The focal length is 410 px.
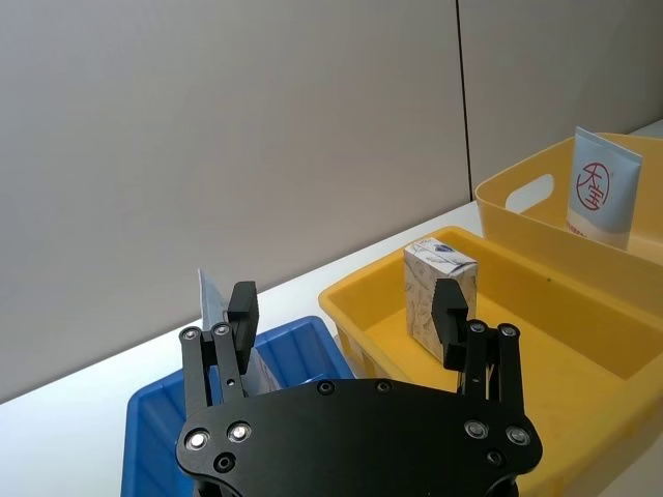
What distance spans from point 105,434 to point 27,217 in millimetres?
224

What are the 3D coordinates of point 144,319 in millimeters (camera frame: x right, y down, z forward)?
(-224, 84, 488)

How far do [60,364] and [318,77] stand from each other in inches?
17.40

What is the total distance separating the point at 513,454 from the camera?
0.097 meters

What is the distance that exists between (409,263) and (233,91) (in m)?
0.246

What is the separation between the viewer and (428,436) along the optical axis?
3.96 inches

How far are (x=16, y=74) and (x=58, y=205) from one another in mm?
118

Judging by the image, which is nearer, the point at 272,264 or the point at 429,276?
the point at 429,276

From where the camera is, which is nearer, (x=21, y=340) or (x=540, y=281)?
(x=540, y=281)

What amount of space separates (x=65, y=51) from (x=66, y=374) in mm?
357

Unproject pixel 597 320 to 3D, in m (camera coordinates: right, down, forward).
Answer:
(0.197, 0.052, 0.298)

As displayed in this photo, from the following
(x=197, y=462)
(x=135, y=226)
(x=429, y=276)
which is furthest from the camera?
(x=135, y=226)

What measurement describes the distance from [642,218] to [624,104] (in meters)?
0.313

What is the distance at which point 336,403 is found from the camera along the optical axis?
11.1 cm

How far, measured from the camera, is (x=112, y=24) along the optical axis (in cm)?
34.5

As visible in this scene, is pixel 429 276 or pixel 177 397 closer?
pixel 429 276

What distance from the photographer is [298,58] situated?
0.417m

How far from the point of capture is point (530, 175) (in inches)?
16.97

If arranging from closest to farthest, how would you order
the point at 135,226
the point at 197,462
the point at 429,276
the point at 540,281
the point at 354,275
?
the point at 197,462 → the point at 429,276 → the point at 540,281 → the point at 354,275 → the point at 135,226

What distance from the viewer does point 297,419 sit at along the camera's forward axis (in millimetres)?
107

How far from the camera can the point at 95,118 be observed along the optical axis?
37.3cm

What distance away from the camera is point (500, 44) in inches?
19.82

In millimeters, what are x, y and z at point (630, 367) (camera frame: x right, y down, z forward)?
(211, 83, 284)
